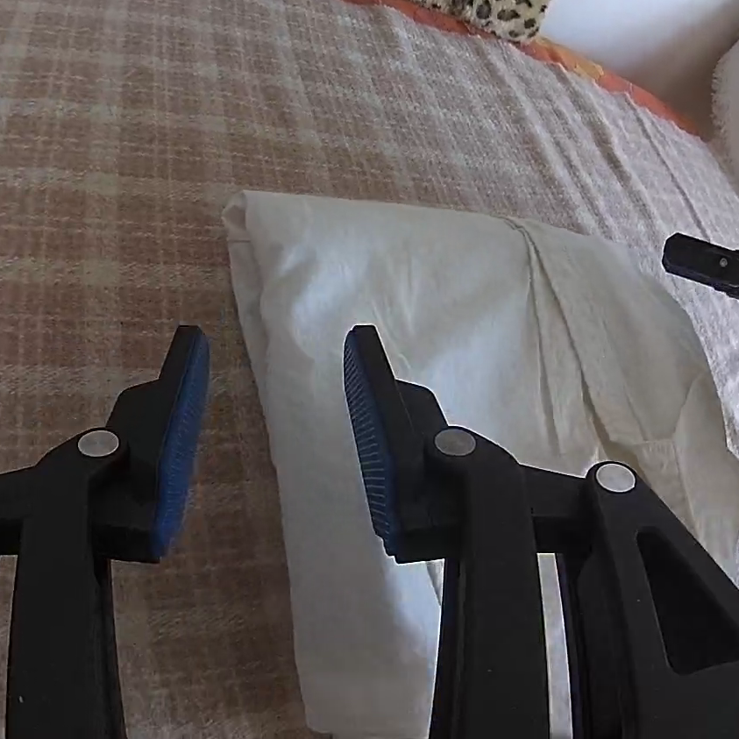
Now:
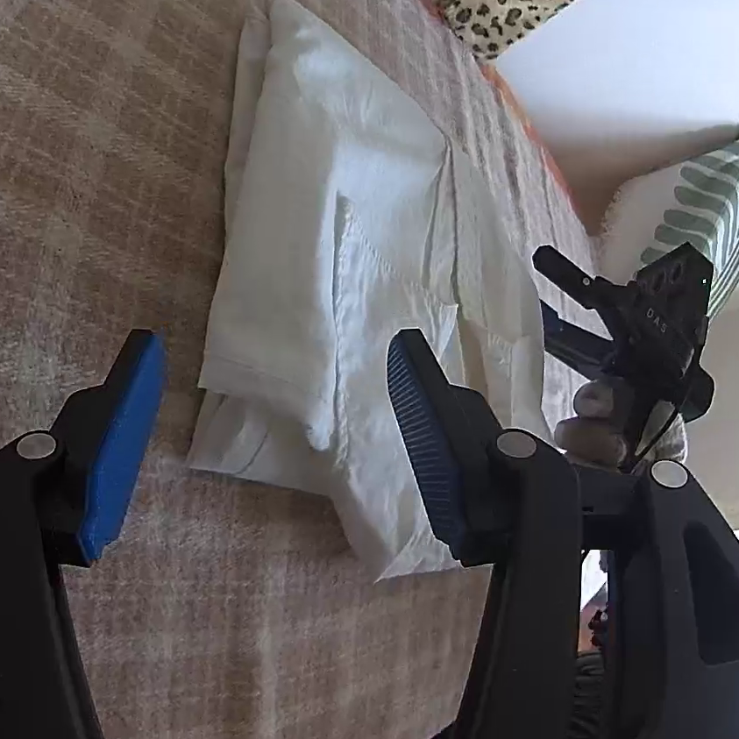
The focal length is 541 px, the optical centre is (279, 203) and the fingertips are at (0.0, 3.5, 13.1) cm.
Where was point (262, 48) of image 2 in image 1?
[254, 292]
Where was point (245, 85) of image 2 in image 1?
[254, 349]
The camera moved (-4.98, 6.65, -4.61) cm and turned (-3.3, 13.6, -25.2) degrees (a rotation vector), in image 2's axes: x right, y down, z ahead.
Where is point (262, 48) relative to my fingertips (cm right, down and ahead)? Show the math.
Same point in image 1: (254, 292)
Lens distortion: small
Corrected for the turn = (254, 292) rotated by (3.3, -13.6, 25.2) degrees = (95, 216)
Parallax in y = 216 − 48 = 168 px
Pixels from centre = 216 − 203 = 13 px
Depth = (focal length × move down − pixels from centre × move ahead) / parallax = (541 × 6.65 − 13 × (-4.61)) / 168 = (3597.65 − (-59.93)) / 168 = 3657.58 / 168 = 21.8 cm
Right of the camera ≈ -0.7 cm
Down from the camera ≈ -6.4 cm
Offset = (right, down, depth) − fingertips = (-0.7, -6.4, 21.8) − (0.0, 3.5, 13.1) = (-0.7, -9.9, 8.7) cm
If I closed now, would that point be between the fingertips? no
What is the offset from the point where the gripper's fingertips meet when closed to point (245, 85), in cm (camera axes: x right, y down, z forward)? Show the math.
Same point in image 1: (254, 349)
Lens distortion: small
Corrected for the turn = (254, 349) rotated by (3.3, -13.6, 25.2) degrees = (70, 270)
Parallax in y = 270 − 85 = 185 px
Pixels from centre = 270 − 203 = 67 px
Depth = (focal length × move down − pixels from centre × move ahead) / parallax = (541 × 6.65 − 67 × (-4.61)) / 185 = (3597.65 − (-308.87)) / 185 = 3906.52 / 185 = 21.1 cm
Right of the camera = (x − centre x) × depth / focal length = (245 − 279) × 21.1 / 541 = -1.3 cm
Down from the camera = (y − centre y) × depth / focal length = (85 − 203) × 21.1 / 541 = -4.6 cm
Offset = (right, down, depth) − fingertips = (-1.3, -4.6, 21.1) − (0.0, 3.5, 13.1) = (-1.3, -8.1, 8.0) cm
If I closed now, would that point be between the fingertips? no
